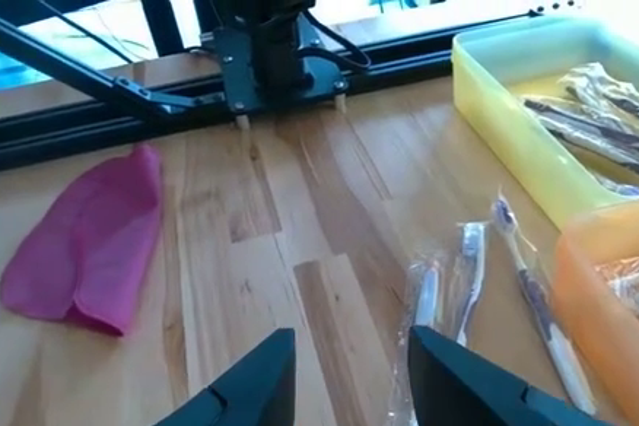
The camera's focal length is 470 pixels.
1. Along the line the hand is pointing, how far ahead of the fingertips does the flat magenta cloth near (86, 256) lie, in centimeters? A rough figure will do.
27 cm
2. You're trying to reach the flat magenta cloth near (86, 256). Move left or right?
Left
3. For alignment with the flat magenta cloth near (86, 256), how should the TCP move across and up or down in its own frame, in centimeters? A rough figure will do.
20 cm left, 8 cm down
